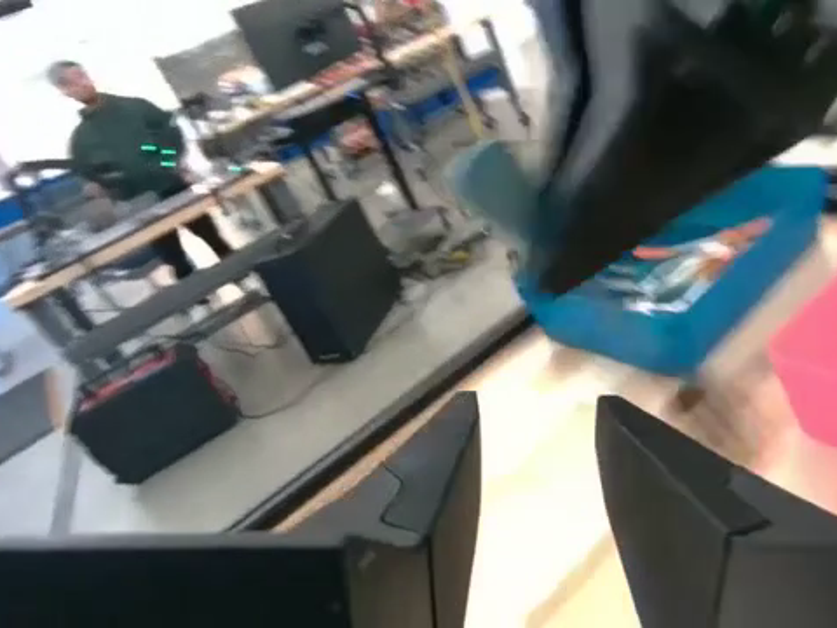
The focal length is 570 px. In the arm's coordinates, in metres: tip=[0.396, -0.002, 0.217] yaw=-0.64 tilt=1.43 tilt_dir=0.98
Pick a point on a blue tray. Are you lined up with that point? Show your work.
Blue tray: at (663, 342)
Spot straight below the gripper: below the picture
Gap right in the picture ~ 0.069 m
Gap up in the picture ~ 0.279 m
Picture right, in the arm's axes = (cos(yaw), sin(yaw)) = (cos(-0.64), sin(-0.64)) = (0.802, -0.597)
Picture up, in the arm's axes = (-sin(yaw), cos(yaw)) = (0.597, 0.802)
Move = gap right * picture right + gap up * picture up = 0.069 * (0.802, -0.597) + 0.279 * (0.597, 0.802) = (0.222, 0.183) m
Target = tip + move = (0.396, -0.002) + (0.222, 0.183) = (0.618, 0.181) m
Distance to move = sqrt(0.222**2 + 0.183**2) = 0.288 m
Lined up (within 0.02 m)? 0.288 >= 0.02, so no
